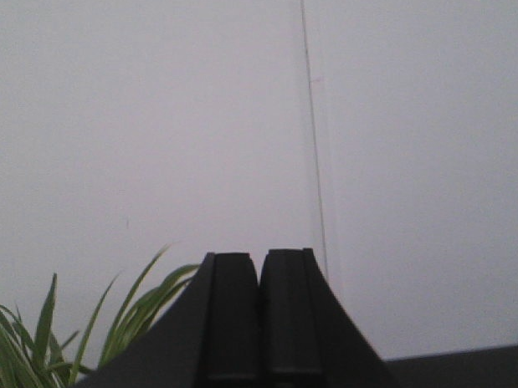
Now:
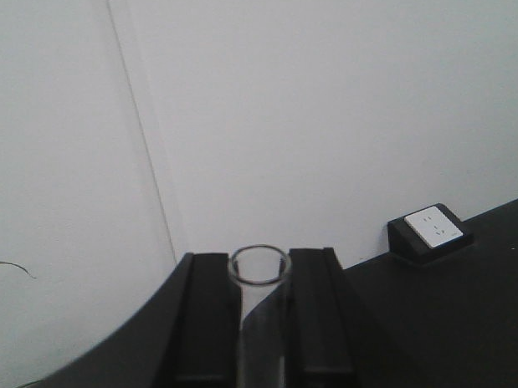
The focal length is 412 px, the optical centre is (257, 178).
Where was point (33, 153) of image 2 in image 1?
[234, 191]
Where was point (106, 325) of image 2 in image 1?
hidden
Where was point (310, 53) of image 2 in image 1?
[477, 134]
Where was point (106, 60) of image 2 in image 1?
[298, 127]
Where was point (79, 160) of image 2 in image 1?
[264, 201]
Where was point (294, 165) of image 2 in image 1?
[448, 235]
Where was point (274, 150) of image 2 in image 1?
[429, 219]
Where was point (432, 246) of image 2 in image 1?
out of view
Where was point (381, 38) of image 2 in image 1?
out of view
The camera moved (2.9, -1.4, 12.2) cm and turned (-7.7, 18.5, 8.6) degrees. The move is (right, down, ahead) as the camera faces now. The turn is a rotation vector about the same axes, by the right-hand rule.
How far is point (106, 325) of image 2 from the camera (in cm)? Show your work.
Match in image 1: hidden, so can't triangulate
Estimated depth ≈ 67.0 cm
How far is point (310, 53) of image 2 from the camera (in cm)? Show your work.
Match in image 1: (477, 134)
Lens distortion: small
With the camera's turn undone = (477, 134) rotated by (7.7, -18.5, -8.6) degrees = (318, 64)
Shift in y = 64 − 53 = 11 px
Pixels from centre = 64 − 178 = -114 px
Depth = (focal length × move down − pixels from centre × move ahead) / shift = (412 × (-1.4) − (-114) × 12.2) / 11 = (-576.8 − (-1390.8)) / 11 = 814 / 11 = 74.0 cm
